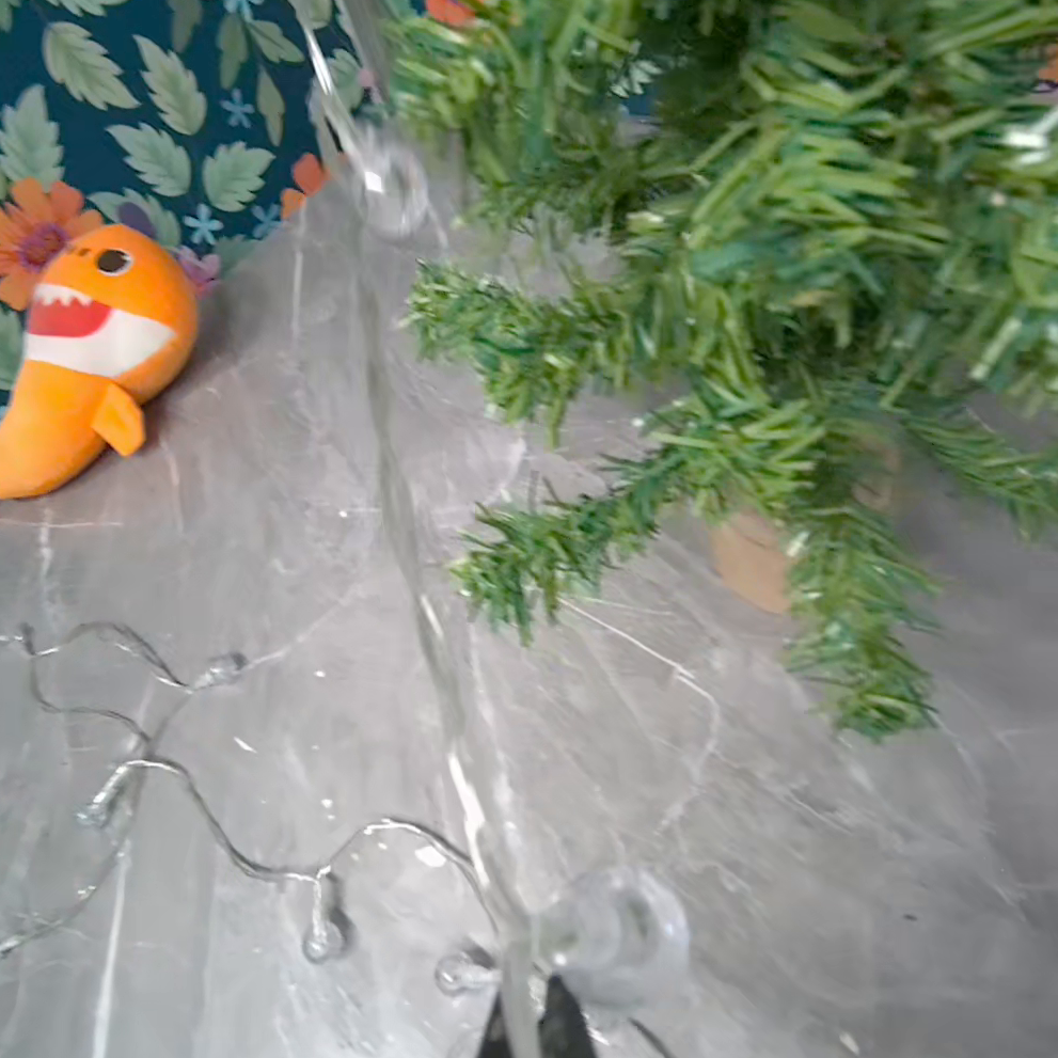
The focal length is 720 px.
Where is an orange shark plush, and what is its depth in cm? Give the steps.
Location: (110, 337)
Opposite edges: (45, 492), (145, 236)
Size in pixels = √((145 - 45)² + (492 - 236)²) = 275 px
Real size ≈ 18.8 cm
Depth = focal length · real size / size in pixels = 720 · 18.8 / 275 = 49.2 cm
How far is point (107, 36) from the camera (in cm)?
57.3
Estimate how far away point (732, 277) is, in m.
0.14
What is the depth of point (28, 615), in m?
0.49
